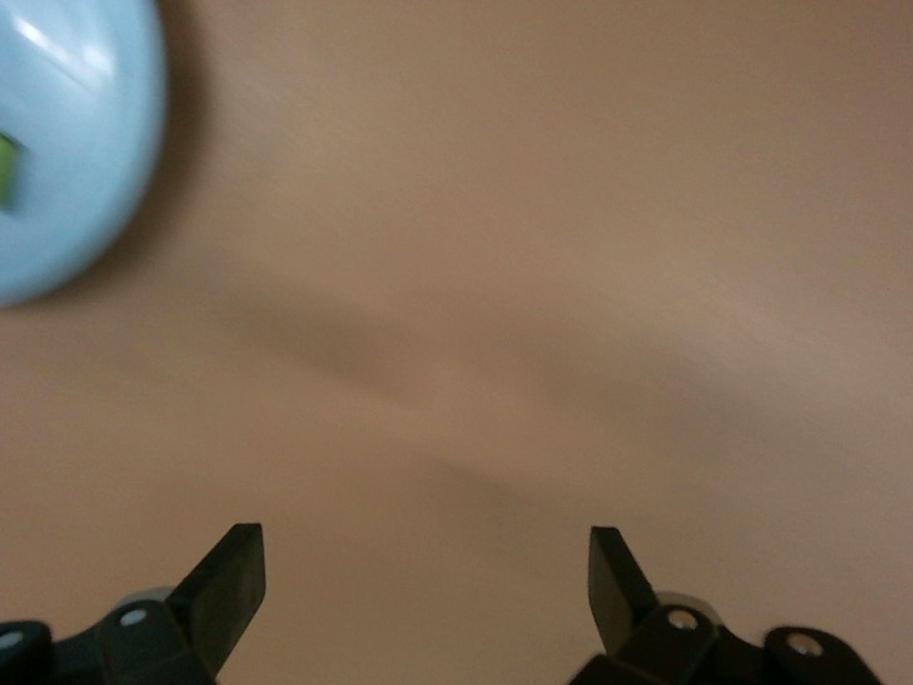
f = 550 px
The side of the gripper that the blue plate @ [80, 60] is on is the left.
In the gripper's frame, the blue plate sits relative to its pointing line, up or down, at 17.4 centimetres up.
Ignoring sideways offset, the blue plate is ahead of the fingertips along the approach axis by 7.6 centimetres.
